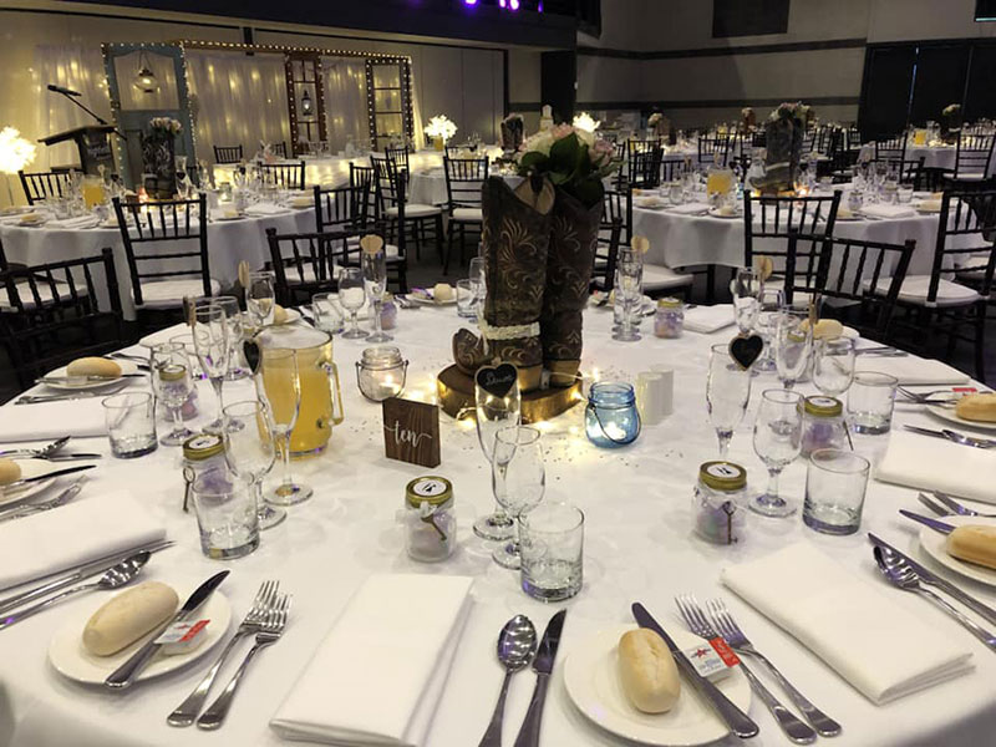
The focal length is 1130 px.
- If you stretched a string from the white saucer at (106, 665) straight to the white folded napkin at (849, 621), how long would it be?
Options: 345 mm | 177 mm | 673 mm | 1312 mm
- 673 mm
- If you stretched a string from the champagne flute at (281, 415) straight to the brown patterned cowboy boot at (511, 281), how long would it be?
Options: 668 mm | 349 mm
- 349 mm
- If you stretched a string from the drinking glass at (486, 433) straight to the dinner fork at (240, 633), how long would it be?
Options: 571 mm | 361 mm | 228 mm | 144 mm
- 361 mm
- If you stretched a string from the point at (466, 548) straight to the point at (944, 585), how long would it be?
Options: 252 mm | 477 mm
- 477 mm
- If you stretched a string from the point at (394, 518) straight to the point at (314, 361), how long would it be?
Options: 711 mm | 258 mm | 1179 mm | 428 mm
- 258 mm
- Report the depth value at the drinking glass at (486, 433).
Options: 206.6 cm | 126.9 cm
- 126.9 cm
